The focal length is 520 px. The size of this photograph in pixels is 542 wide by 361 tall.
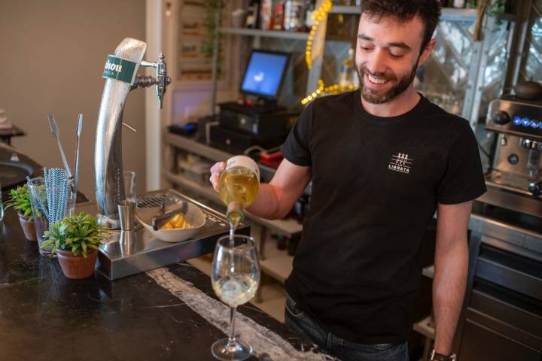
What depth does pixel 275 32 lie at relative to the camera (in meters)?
3.34

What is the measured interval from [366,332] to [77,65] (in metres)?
3.05

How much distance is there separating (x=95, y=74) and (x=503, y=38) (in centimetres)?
272

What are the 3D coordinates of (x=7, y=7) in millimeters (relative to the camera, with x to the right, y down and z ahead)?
(-1681, -1104, 3340)

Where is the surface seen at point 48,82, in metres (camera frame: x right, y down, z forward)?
(-1.55, -0.68, 3.64)

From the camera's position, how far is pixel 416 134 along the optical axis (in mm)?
1426

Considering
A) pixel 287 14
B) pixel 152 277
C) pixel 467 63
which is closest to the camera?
pixel 152 277

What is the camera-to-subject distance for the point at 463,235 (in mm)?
1442

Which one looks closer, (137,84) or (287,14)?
(137,84)

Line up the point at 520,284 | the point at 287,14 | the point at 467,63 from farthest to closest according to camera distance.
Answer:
1. the point at 287,14
2. the point at 467,63
3. the point at 520,284

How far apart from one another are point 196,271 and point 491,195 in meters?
1.44

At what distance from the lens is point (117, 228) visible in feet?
5.05

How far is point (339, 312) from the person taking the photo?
58.7 inches

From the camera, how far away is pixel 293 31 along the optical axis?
3.31m

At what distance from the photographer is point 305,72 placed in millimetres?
3633

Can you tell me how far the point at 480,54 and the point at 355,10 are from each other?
26.9 inches

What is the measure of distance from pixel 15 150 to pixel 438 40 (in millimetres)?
2229

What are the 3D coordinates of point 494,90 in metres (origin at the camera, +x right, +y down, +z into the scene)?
(1.14, -0.46, 2.66)

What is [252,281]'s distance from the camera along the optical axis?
101 centimetres

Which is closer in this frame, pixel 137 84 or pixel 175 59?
pixel 137 84

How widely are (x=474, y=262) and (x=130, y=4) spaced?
9.83 feet

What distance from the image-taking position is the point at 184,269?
1.44 meters

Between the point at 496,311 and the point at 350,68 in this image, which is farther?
the point at 350,68
